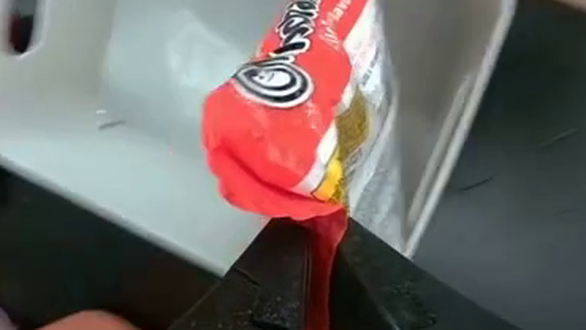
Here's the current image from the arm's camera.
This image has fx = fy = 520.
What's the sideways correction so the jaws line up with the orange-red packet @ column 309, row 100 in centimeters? Left by 0.4 cm
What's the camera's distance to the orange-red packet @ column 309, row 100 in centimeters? 8.9 cm
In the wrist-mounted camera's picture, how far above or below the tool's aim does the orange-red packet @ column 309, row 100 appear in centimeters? Up by 3.2 cm
